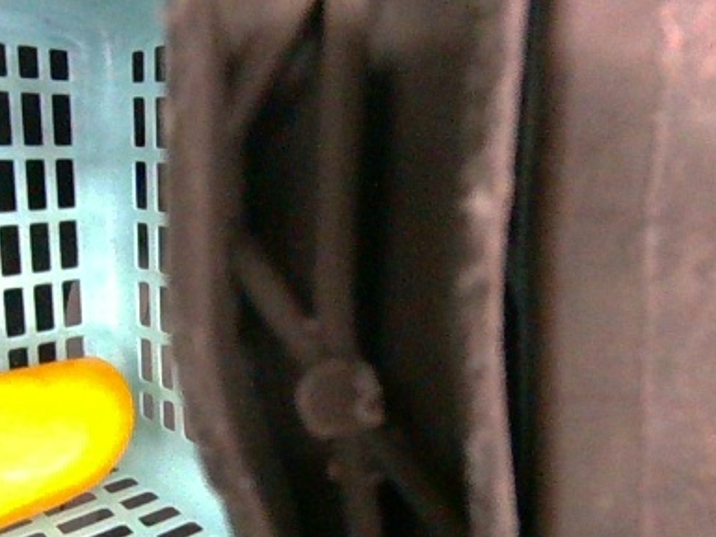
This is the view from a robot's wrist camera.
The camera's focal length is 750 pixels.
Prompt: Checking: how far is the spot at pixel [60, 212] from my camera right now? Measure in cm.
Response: Looking through the camera, the spot at pixel [60, 212] is about 31.0 centimetres away.

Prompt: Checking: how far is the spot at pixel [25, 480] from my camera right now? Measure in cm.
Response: Looking through the camera, the spot at pixel [25, 480] is about 26.7 centimetres away.

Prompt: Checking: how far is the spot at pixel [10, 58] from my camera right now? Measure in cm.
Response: Looking through the camera, the spot at pixel [10, 58] is about 28.8 centimetres away.

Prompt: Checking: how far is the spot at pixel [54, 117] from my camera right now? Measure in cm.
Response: Looking through the camera, the spot at pixel [54, 117] is about 30.5 centimetres away.

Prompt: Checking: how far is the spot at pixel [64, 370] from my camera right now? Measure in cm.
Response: Looking through the camera, the spot at pixel [64, 370] is about 30.0 centimetres away.

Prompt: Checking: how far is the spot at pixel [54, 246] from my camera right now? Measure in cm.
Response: Looking through the camera, the spot at pixel [54, 246] is about 31.0 centimetres away.

